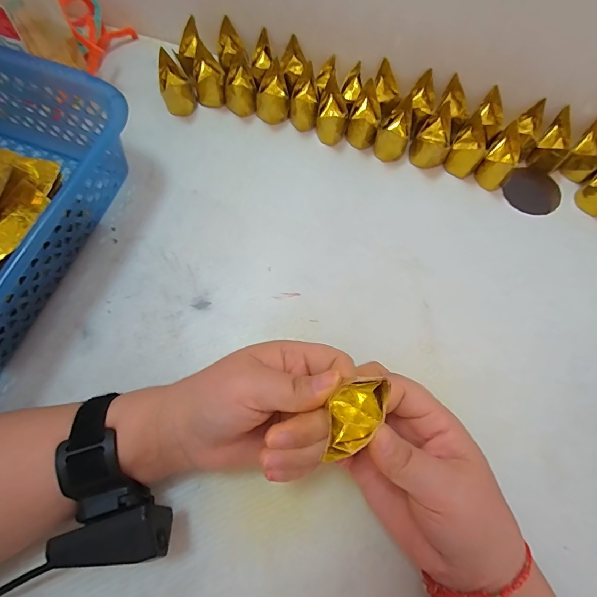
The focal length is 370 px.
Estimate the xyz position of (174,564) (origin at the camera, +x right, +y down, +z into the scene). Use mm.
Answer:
(-91, 195, 268)

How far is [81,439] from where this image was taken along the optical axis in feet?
0.768

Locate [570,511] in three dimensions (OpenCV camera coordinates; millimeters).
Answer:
(209, 163, 281)

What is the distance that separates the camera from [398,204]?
1.241 feet

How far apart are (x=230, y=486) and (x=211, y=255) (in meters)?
0.202

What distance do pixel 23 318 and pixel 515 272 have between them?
0.438m

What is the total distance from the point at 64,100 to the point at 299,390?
0.350 m

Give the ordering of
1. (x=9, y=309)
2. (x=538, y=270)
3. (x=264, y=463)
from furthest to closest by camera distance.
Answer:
(x=538, y=270) → (x=9, y=309) → (x=264, y=463)

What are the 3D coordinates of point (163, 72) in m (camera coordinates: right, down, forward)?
(-0.145, -0.242, 0.393)

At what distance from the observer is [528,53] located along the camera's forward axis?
0.424m

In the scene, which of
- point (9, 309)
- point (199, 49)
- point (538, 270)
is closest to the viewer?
point (9, 309)

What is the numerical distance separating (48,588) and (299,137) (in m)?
0.447

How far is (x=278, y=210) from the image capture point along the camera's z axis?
1.212ft

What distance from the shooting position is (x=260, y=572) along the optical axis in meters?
0.268

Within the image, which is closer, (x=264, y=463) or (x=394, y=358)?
(x=264, y=463)

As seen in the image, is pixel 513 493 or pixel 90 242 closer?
pixel 513 493

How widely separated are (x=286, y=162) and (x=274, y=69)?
0.333ft

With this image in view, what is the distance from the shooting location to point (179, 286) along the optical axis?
34.1 centimetres

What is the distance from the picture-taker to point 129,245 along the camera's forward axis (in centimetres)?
35.7

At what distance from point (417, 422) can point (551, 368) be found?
0.583ft

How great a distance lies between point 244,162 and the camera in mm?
390

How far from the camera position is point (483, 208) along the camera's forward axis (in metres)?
0.374

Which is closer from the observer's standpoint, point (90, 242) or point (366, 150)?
point (90, 242)
